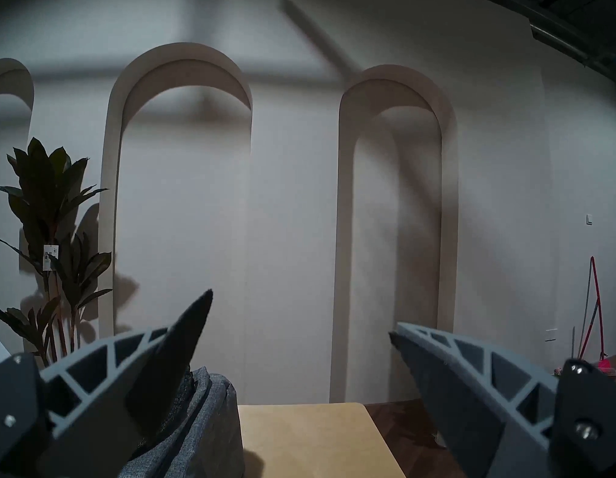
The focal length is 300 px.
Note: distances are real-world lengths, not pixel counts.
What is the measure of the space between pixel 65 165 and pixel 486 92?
2.559 metres

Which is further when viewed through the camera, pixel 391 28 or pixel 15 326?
pixel 391 28

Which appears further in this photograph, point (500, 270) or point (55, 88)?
point (500, 270)

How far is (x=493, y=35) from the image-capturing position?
74.42 inches

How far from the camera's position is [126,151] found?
64.76 inches

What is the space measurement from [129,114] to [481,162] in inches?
87.18

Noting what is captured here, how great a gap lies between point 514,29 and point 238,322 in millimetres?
2940

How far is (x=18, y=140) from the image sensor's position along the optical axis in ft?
4.888

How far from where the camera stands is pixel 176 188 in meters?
1.698

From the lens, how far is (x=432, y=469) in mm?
1253

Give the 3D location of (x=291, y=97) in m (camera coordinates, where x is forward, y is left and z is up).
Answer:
(1.629, 0.091, 0.796)

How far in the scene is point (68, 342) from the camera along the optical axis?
136.7cm

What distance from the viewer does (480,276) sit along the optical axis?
1.818 metres

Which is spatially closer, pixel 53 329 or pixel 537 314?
pixel 53 329

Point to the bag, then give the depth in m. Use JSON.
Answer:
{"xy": [182, 446], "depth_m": 0.237}

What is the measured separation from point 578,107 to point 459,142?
1.725 metres

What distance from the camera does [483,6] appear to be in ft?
6.184

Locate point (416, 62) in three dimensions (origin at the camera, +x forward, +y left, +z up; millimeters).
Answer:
(1769, -689, 1117)
